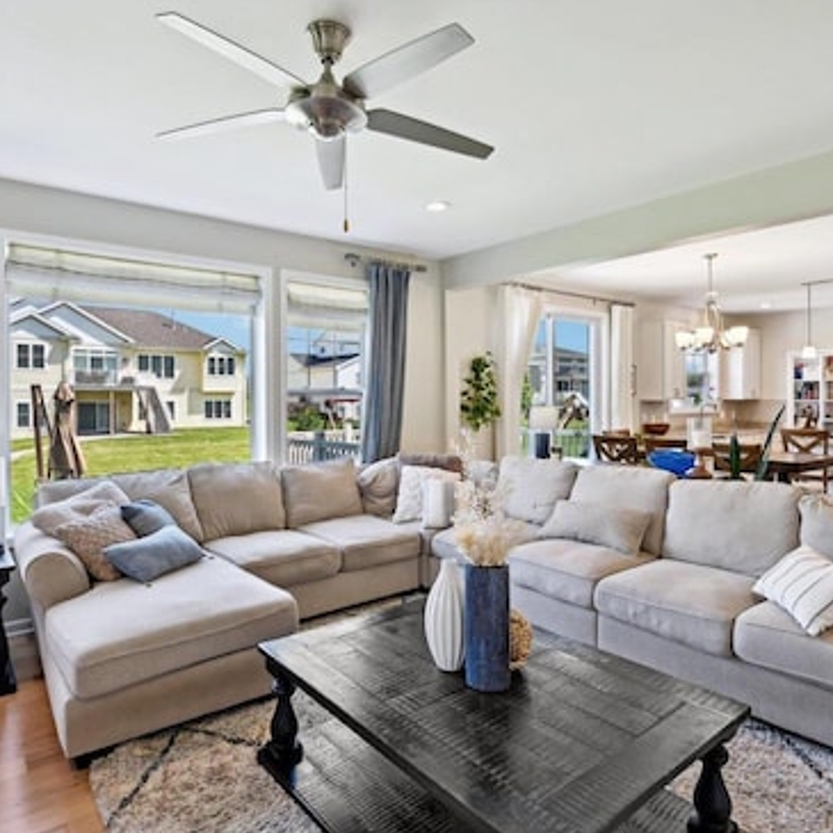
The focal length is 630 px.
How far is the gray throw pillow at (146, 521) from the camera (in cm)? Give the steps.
Endpoints: (121, 506), (178, 526)
Physical size ≈ 32.4 cm
Size in the image = √((178 − 121)² + (526 − 506)²) = 60 px
Depth = focal length × physical size / size in the image = 630 × 32.4 / 60 = 340.2 cm
